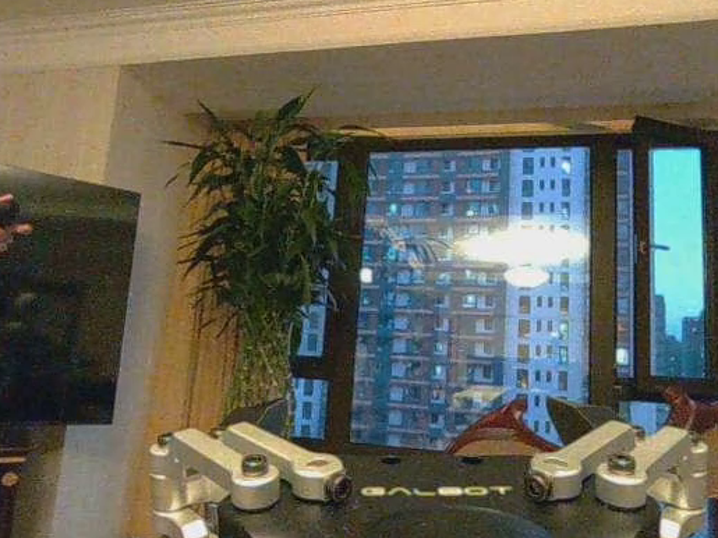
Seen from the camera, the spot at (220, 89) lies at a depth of 258 centimeters.
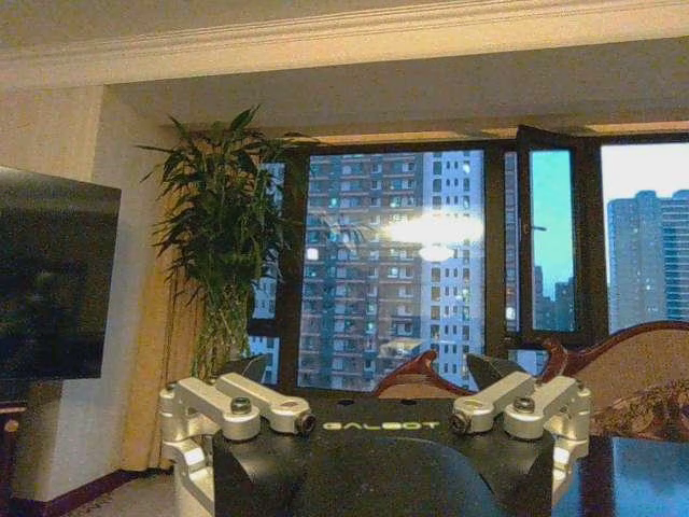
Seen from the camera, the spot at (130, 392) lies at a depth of 247 centimeters.
